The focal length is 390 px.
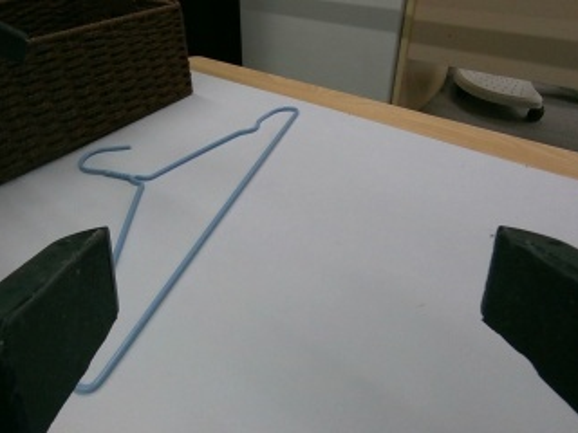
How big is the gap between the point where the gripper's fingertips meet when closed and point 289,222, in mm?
231

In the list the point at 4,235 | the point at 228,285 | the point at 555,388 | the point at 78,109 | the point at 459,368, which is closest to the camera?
the point at 555,388

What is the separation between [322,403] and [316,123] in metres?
0.34

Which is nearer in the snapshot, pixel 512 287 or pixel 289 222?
pixel 512 287

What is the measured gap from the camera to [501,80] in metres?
1.76

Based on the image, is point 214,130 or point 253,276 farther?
point 214,130

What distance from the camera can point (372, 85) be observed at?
5.112 feet

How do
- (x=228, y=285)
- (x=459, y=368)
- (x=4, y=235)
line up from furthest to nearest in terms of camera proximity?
(x=4, y=235), (x=228, y=285), (x=459, y=368)

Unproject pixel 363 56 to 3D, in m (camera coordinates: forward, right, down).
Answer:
(1.515, 0.283, -0.610)

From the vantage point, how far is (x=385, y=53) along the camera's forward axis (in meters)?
1.47

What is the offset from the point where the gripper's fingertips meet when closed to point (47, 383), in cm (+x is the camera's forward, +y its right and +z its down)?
(-4.8, -4.3, 2.2)

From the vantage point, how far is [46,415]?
6.4 centimetres

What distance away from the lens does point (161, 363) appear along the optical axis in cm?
24.2

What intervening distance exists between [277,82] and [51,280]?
1.998 feet

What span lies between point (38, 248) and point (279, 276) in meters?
0.21

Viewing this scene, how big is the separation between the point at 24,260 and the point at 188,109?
0.950 ft

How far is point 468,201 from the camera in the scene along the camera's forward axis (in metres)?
0.36

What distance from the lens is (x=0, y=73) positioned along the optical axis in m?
0.35

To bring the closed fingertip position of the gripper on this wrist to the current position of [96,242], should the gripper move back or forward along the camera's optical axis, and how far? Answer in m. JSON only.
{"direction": "back", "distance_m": 0.032}

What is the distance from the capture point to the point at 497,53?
51.41 inches

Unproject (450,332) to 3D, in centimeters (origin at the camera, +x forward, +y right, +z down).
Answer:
(26.0, 10.4, 7.5)

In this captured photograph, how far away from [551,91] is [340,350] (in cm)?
217.3

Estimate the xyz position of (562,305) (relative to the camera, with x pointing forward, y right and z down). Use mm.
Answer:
(77, 51, 17)

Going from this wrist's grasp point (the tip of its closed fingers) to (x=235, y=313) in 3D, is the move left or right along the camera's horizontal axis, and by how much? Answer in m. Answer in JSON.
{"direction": "left", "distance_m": 0.039}

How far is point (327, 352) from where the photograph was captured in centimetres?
24.9
